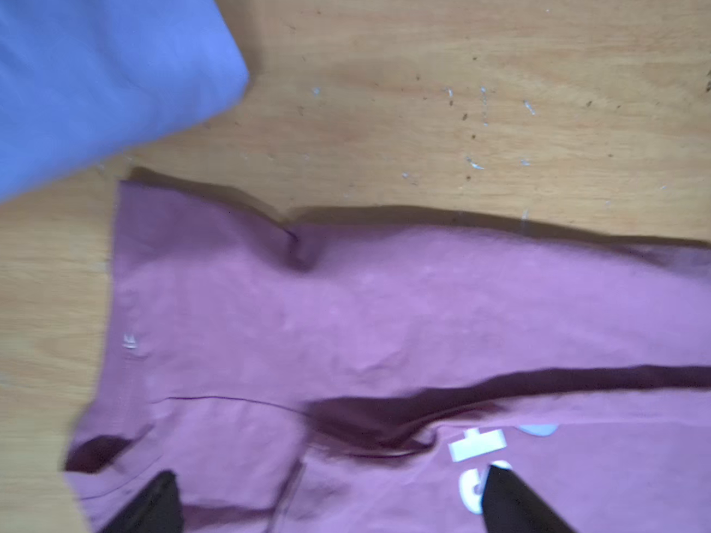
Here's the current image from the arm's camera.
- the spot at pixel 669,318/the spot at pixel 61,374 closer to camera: the spot at pixel 61,374
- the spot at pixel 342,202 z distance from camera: 237 millimetres
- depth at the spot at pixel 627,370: 248 millimetres
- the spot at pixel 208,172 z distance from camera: 230 millimetres
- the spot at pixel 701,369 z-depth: 253 millimetres
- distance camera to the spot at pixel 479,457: 236 millimetres
